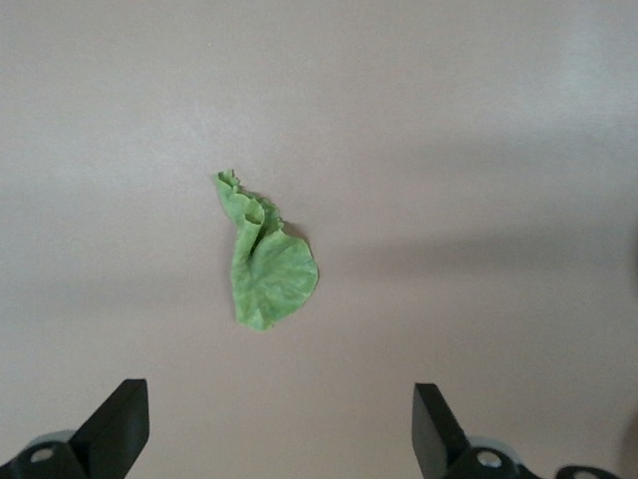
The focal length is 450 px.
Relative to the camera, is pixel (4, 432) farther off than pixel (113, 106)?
yep
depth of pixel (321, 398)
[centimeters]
44.2 cm
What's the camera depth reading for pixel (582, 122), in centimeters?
38.0 cm
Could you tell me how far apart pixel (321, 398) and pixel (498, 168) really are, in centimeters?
27.0 cm
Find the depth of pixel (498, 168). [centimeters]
39.1 cm
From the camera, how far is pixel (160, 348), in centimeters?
44.0 cm
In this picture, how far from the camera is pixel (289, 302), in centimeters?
42.3 cm
